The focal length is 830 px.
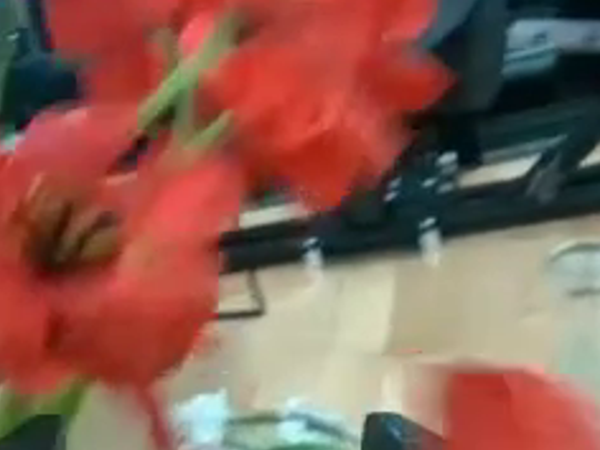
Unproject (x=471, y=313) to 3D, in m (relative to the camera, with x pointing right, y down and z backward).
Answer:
(0.125, 0.069, -0.649)

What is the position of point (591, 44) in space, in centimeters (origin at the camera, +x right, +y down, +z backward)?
(12.5, -7.8, -40.5)

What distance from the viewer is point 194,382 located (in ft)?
2.11

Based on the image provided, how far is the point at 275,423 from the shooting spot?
1.637 feet

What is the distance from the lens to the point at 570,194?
77.0cm

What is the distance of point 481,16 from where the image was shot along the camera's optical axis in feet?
1.28

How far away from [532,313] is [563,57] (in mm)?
264

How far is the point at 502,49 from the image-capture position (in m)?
0.40

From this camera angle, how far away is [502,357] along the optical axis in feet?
1.92

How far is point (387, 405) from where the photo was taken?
1.823 ft

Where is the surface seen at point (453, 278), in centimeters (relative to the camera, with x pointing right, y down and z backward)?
(12.3, 4.6, -71.7)

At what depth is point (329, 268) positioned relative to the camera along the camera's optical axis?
31.30 inches

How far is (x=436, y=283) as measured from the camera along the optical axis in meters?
0.71
